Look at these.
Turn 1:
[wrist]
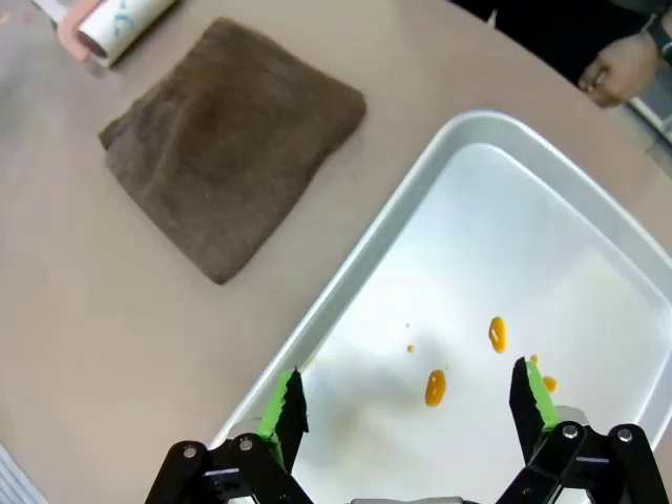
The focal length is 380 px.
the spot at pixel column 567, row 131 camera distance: 26.3 cm
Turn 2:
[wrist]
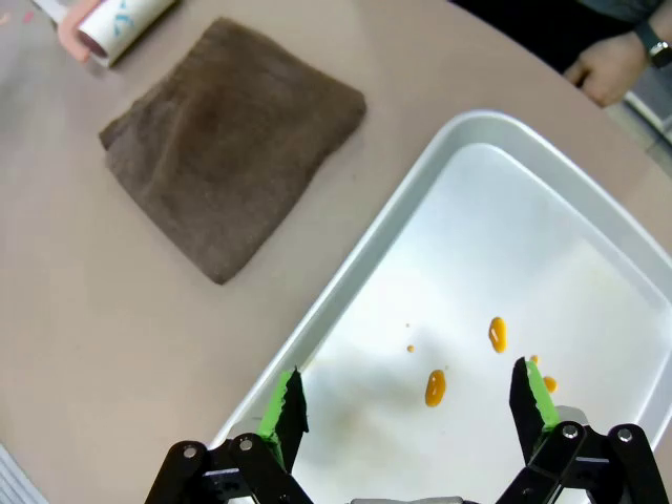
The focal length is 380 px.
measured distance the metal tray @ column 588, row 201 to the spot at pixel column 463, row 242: 11.2 cm
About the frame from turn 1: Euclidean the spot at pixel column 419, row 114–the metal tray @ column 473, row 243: 10.3 cm
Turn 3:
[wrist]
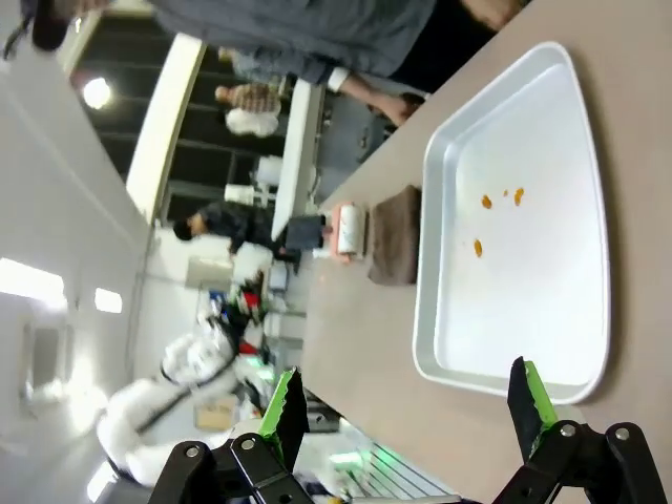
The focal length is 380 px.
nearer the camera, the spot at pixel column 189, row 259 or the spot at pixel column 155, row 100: The spot at pixel column 155, row 100
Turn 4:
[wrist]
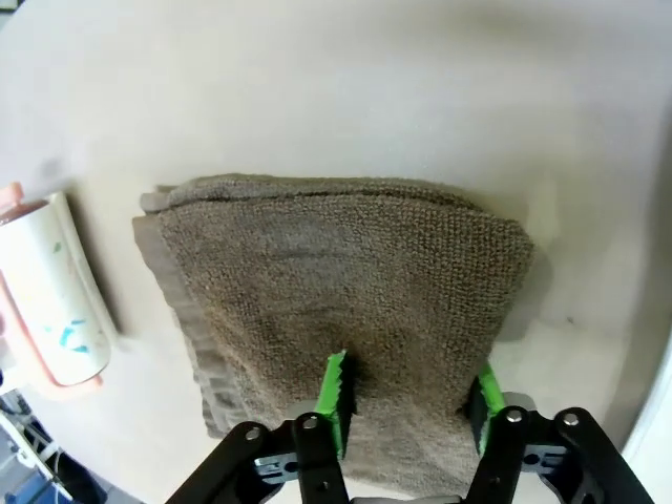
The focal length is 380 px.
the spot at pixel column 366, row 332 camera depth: 14.1 cm
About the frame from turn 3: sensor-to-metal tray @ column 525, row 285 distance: 35.3 cm
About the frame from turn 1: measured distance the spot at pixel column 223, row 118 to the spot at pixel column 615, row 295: 32.8 cm
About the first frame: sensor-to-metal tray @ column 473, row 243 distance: 25.0 cm
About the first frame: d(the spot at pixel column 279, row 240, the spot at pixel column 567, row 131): 25.0 cm
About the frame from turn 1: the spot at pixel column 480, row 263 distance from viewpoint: 24.8 cm
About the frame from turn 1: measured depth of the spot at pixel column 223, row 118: 25.7 cm
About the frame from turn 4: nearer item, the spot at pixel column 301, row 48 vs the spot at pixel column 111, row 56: The spot at pixel column 301, row 48
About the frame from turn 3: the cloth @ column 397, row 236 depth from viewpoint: 64.1 cm
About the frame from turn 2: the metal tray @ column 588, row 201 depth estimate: 24.5 cm
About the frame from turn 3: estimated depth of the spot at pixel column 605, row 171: 26.3 cm
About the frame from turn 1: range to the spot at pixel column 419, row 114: 26.6 cm
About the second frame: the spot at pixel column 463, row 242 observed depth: 25.0 cm
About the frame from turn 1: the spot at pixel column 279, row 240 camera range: 25.3 cm
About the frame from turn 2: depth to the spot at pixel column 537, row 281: 24.4 cm
